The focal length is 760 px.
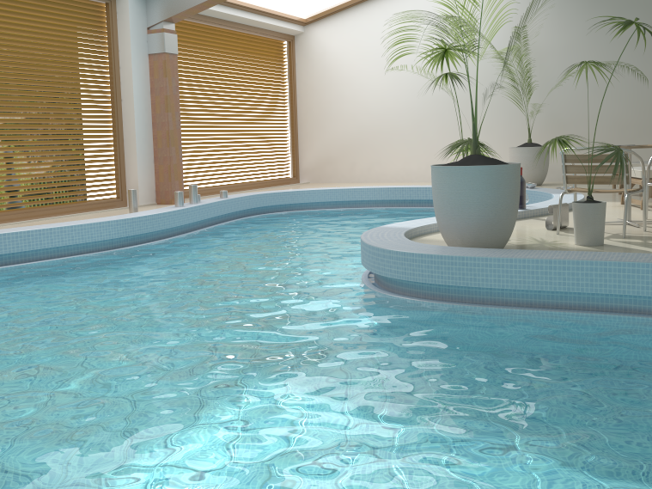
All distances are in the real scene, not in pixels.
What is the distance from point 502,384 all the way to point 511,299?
5.33 feet

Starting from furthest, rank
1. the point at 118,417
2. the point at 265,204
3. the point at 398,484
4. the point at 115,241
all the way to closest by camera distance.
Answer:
1. the point at 265,204
2. the point at 115,241
3. the point at 118,417
4. the point at 398,484

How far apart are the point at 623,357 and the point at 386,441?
1.58 meters

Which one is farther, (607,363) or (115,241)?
(115,241)

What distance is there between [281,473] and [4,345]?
8.09 ft

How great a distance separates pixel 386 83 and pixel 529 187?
15.4 ft

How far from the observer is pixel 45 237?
25.0ft

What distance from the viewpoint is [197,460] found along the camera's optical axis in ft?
8.97

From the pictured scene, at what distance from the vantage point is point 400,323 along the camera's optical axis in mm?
4638

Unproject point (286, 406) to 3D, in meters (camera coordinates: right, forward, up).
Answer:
(-0.17, 3.26, -0.68)

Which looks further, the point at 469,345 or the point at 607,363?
the point at 469,345

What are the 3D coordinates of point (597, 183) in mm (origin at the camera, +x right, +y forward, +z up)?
(2255, 6350, 509)

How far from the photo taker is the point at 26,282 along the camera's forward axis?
6.46 m

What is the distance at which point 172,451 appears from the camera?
9.24 feet

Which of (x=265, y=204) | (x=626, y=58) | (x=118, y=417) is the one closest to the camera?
(x=118, y=417)

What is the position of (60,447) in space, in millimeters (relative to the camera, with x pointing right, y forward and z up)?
(-998, 2884, -761)

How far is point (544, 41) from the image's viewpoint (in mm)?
13253

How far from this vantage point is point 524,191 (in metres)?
7.91

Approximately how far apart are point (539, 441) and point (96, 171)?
357 inches

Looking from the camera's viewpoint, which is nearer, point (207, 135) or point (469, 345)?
point (469, 345)

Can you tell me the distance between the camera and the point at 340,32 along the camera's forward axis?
14.9 m

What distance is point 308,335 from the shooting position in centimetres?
442

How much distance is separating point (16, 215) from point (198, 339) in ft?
18.8
